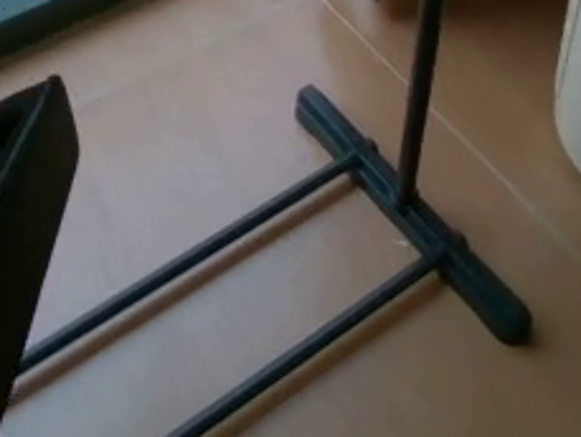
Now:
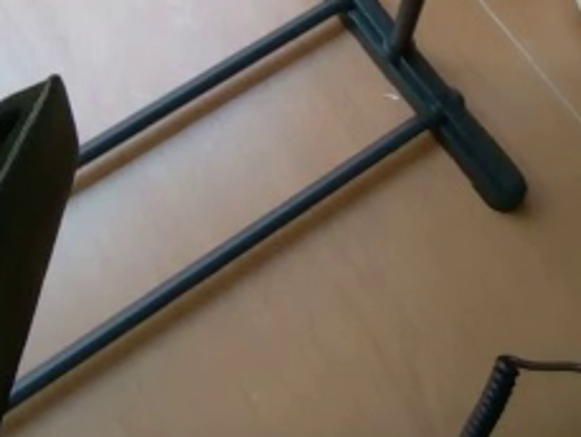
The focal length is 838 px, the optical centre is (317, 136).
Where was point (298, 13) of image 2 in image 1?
[311, 172]
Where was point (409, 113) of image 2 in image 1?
[416, 255]
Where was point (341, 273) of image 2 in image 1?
[359, 407]
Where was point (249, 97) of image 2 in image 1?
[269, 249]
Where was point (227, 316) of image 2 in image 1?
out of view
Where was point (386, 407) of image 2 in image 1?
out of view
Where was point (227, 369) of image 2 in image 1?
out of view
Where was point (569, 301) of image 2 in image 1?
out of view
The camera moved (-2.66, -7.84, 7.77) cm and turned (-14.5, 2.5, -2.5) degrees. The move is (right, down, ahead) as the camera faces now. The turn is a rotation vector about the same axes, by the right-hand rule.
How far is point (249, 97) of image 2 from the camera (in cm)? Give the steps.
Same point in image 1: (269, 249)
Lens distortion: small
With the camera's turn undone = (269, 249) rotated by (14.5, -2.5, 2.5) degrees = (232, 33)
Disparity in y = 33 - 97 = -64 px
Pixels from centre = 33 - 136 = -103 px
Depth = (focal length * move down - pixels from centre * move ahead) / disparity = (838 * (-7.84) - (-103) * 7.77) / (-64) = (-6569.92 - (-800.31)) / (-64) = -5769.61 / (-64) = 90.2 cm
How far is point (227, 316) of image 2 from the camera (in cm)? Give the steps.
Same point in image 1: out of view, so can't triangulate
Estimated depth ~ 80.4 cm
